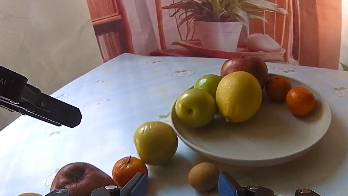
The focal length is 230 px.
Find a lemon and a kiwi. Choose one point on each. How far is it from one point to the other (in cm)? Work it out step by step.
Lemon: at (239, 96), depth ≈ 25.3 cm
Kiwi: at (203, 176), depth ≈ 19.9 cm
Offset in the image plane ≈ 8.9 cm
Depth offset = 25.3 - 19.9 = 5.4 cm
Straight-line distance = sqrt(offset in the image plane^2 + depth offset^2) = sqrt(8.9^2 + 5.4^2) = 10.4 cm
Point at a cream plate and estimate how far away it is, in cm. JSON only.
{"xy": [254, 144], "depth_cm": 24.3}
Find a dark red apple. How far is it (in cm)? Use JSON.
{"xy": [79, 180], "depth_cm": 17.0}
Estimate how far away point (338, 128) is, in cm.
24.2
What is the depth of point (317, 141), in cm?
19.5
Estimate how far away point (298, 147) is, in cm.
22.3
